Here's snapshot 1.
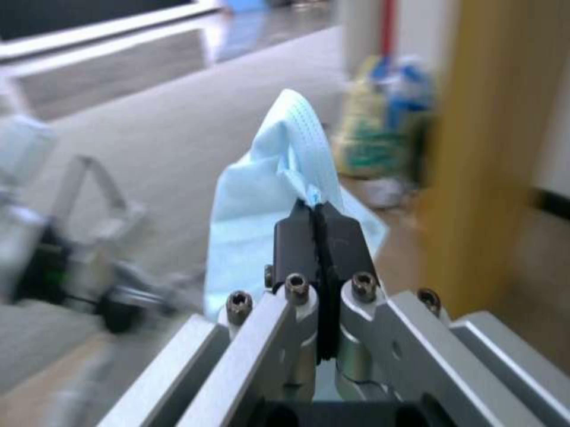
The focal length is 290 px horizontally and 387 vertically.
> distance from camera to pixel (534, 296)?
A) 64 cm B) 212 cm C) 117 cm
A
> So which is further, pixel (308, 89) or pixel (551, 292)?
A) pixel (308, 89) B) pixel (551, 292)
A
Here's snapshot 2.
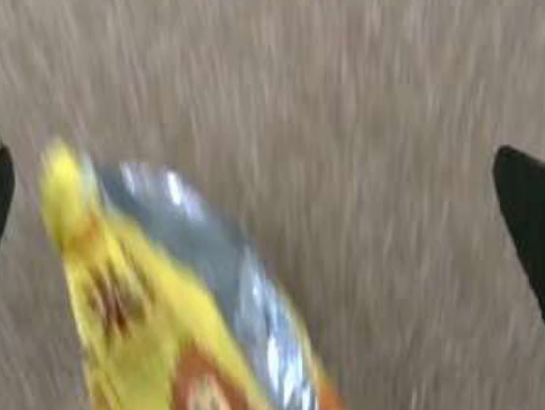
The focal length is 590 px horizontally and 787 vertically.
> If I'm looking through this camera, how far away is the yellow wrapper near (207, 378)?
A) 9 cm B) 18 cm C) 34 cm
B
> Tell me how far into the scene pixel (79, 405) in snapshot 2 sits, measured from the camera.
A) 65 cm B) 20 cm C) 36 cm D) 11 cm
B
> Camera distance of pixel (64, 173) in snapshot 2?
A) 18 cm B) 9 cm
A
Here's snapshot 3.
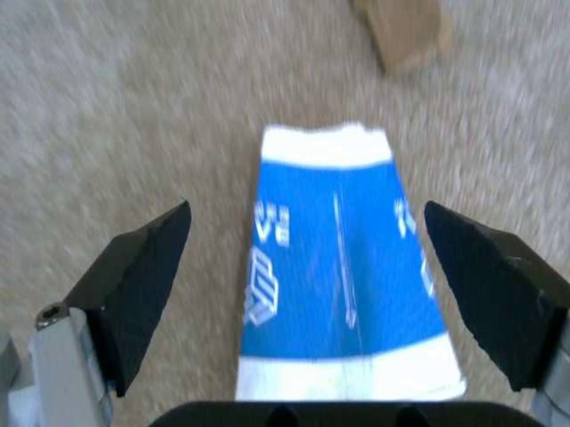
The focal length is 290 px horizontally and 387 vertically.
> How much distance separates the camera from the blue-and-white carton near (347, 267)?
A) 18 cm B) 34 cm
A
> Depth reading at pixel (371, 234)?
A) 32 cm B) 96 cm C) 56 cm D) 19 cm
D
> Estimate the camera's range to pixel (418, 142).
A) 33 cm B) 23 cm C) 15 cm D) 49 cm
B
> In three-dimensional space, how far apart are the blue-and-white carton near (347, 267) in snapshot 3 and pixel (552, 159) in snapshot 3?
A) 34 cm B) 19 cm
B
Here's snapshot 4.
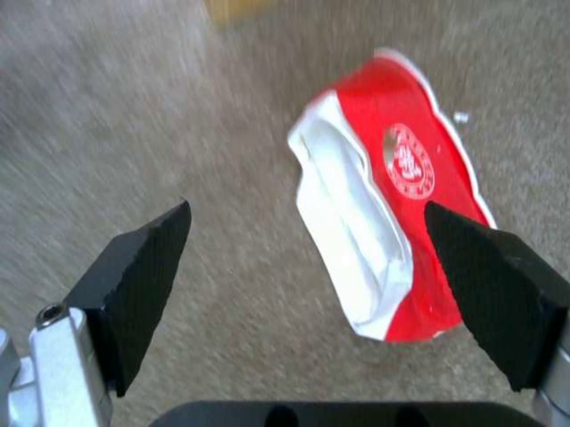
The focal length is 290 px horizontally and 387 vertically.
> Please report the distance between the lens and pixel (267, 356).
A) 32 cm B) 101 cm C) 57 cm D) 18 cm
D
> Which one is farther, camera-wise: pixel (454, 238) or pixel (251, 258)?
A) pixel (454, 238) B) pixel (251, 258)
B
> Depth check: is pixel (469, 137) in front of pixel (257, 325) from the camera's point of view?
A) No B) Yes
A
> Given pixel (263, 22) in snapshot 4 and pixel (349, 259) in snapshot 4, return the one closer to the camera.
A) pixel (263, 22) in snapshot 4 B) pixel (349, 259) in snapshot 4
B
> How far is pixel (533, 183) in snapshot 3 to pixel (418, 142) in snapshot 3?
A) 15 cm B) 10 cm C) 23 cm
B
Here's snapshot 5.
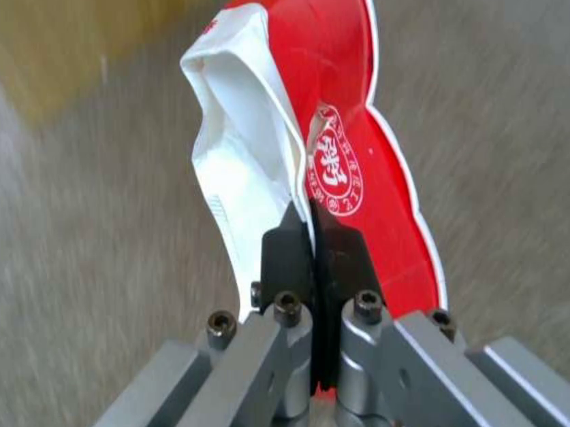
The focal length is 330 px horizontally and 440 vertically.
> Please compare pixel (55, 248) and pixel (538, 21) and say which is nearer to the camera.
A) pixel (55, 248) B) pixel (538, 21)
A
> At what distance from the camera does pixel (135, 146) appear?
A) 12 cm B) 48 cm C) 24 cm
C
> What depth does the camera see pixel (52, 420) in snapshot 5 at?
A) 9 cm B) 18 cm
B
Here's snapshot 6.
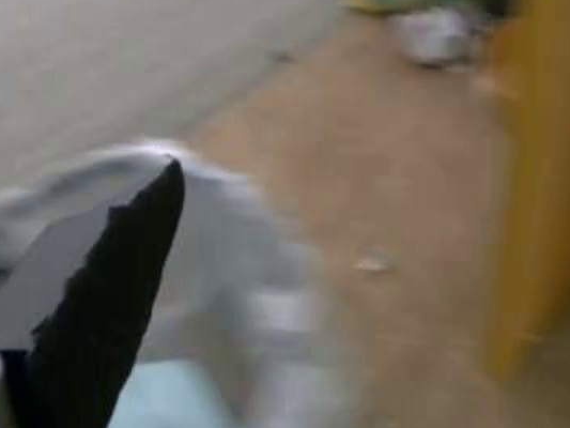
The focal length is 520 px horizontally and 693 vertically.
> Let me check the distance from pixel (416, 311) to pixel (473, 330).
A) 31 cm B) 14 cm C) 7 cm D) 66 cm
C
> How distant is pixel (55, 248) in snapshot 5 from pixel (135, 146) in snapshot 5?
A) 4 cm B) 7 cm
B
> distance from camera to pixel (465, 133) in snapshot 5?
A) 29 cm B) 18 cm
A
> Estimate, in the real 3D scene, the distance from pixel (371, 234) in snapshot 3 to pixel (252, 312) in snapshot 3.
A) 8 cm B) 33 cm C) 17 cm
A
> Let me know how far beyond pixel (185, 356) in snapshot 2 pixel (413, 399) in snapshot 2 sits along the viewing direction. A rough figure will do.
3 cm
